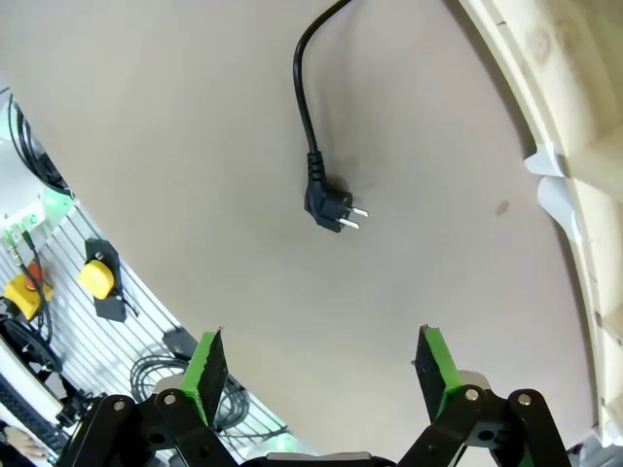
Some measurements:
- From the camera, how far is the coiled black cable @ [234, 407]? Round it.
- 62 cm.
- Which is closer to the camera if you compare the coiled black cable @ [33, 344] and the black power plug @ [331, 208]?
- That would be the black power plug.
